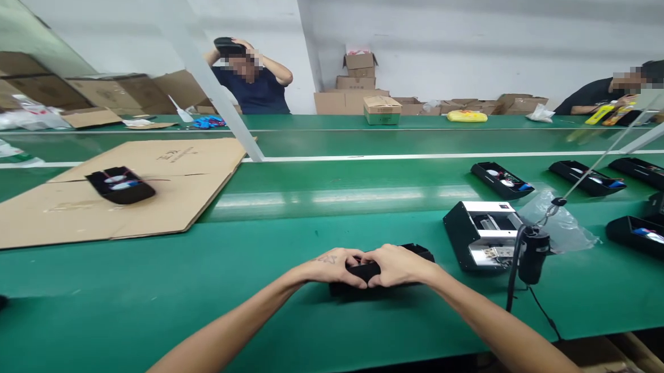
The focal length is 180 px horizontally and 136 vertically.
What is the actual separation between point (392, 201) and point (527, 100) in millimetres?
3938

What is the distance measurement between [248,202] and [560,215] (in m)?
0.886

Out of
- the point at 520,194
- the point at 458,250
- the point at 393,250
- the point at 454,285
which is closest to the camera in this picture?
the point at 454,285

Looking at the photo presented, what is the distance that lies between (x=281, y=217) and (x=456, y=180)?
68.5 cm

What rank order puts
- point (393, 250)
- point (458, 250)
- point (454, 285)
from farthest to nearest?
point (458, 250) → point (393, 250) → point (454, 285)

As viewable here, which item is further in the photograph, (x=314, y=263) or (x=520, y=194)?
(x=520, y=194)

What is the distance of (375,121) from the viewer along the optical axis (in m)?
1.161

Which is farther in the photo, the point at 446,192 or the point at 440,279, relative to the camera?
the point at 446,192

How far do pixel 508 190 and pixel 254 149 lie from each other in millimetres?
1052

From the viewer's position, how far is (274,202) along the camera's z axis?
69.4 centimetres

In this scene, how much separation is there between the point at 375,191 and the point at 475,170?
17.96 inches

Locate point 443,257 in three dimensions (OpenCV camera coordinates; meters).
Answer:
(0.295, 0.251, 0.434)

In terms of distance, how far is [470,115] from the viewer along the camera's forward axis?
3.611ft

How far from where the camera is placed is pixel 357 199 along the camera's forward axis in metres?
0.639

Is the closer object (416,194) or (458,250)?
(458,250)

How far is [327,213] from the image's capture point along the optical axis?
61.0 centimetres

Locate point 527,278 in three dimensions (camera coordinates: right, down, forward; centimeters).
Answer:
(40.1, 25.5, 30.3)

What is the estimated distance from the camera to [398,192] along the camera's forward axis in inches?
25.35

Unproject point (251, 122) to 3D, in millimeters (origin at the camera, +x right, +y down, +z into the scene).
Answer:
(-659, -719, 1657)

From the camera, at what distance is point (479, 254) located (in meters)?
0.356

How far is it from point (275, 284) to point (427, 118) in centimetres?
157.8

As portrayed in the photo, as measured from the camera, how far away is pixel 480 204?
382 millimetres

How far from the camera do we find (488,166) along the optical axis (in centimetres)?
64.0
